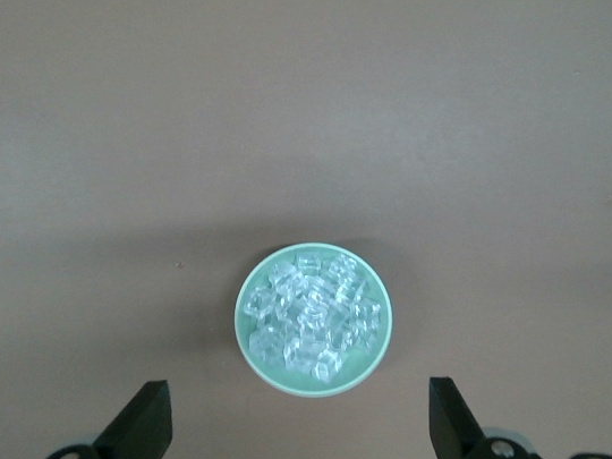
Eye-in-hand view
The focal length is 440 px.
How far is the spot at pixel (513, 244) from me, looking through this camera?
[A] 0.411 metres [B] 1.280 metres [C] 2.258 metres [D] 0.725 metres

A

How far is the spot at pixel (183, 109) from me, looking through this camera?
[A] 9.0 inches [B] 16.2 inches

B

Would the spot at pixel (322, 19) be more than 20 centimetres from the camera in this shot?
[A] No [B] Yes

B

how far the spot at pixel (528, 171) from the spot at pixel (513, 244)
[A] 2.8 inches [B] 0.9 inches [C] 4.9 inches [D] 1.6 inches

A

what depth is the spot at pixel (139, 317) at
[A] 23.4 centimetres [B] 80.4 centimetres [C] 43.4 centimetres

C

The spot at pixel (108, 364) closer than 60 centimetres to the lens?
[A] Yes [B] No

A

